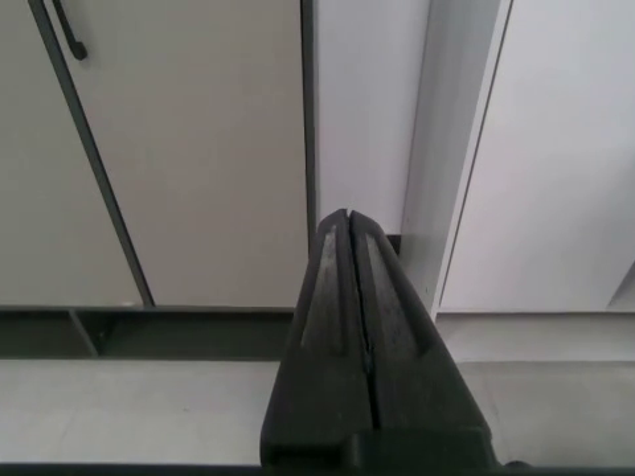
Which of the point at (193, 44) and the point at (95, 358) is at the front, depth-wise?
point at (193, 44)
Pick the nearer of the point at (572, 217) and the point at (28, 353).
point at (572, 217)
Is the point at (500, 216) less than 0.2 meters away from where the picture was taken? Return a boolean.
False
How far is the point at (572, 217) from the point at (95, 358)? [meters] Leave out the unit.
0.731
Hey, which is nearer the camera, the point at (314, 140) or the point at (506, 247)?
point at (314, 140)
